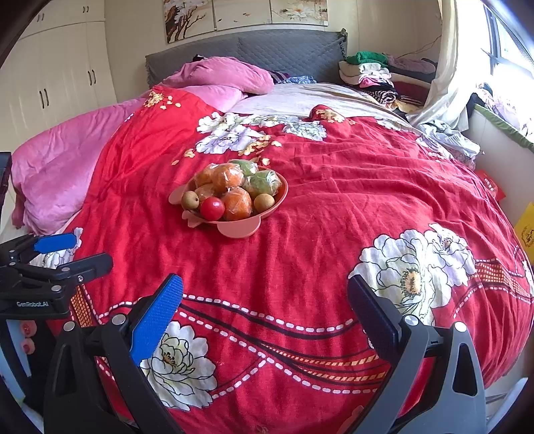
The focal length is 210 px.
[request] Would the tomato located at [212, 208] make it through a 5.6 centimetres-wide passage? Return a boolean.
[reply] True
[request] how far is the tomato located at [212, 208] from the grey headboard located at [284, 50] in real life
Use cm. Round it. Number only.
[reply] 206
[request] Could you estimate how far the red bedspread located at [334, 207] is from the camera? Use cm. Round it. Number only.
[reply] 23
